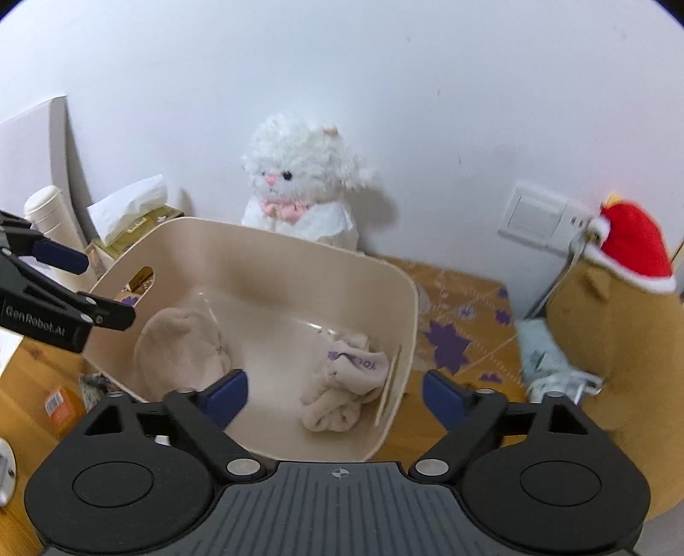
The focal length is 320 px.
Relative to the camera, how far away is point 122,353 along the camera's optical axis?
27.8 cm

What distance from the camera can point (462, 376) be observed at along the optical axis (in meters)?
0.356

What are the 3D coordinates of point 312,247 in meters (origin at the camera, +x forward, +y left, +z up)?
(0.312, 0.030, 0.051)

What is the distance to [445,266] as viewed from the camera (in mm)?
491

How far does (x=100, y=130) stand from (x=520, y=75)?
651 mm

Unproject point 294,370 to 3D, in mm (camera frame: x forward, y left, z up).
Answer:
(336, 52, -77)

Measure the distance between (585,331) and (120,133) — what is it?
0.769 m

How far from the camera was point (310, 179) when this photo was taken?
317 mm

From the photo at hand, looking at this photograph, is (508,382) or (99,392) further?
(508,382)

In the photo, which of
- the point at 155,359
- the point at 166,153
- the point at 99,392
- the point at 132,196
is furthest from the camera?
the point at 166,153

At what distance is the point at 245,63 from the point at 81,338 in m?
0.369

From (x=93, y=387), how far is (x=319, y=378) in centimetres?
21.0

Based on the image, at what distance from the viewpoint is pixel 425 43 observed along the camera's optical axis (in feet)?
0.869

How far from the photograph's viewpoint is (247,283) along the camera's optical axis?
1.211ft

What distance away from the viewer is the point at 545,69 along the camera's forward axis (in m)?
0.246

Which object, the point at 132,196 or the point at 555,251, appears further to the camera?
the point at 555,251

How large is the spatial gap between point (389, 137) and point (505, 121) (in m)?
0.151

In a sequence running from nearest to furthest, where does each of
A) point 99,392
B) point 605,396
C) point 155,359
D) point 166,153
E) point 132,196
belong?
point 99,392 < point 155,359 < point 605,396 < point 132,196 < point 166,153

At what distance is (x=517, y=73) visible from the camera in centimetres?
26.3

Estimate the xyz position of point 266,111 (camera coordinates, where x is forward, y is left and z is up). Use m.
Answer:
(0.357, 0.099, 0.244)

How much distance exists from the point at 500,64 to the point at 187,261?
45.0 centimetres

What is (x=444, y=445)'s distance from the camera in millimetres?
65
